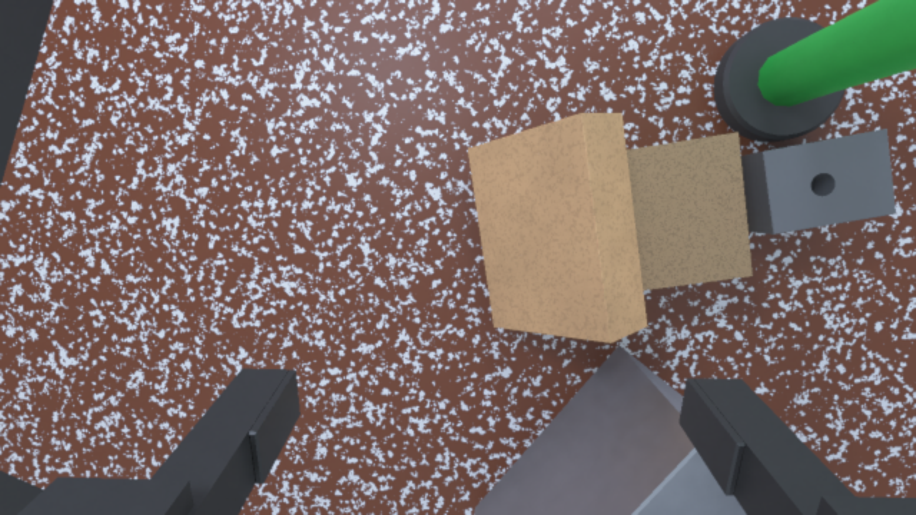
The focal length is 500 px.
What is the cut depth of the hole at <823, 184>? around 2 cm
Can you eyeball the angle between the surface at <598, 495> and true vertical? around 0°
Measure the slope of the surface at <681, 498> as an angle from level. around 0°
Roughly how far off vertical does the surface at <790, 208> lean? around 90°
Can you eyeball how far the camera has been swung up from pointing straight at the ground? around 7°
